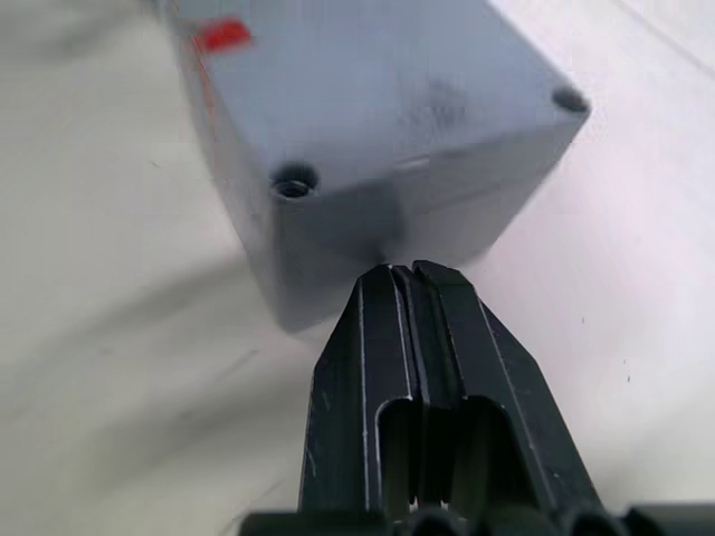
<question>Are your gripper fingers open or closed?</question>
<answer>Almost fully closed</answer>
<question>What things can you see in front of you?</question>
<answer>I can see a grey box with a red mark on it, a pale surface and my black gripper fingers.</answer>
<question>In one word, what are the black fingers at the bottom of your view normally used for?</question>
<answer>Gripping</answer>
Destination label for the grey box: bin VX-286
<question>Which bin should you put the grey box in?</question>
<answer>The grey box should go in bin VX-286.</answer>
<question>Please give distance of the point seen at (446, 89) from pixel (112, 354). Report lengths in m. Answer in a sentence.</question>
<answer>Measured in 3D, the distance from the point seen at (446, 89) to pixel (112, 354) is 0.090 m.</answer>
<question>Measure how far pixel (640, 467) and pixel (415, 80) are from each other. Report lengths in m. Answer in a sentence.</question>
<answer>The real-world distance between pixel (640, 467) and pixel (415, 80) is approximately 0.101 m.</answer>
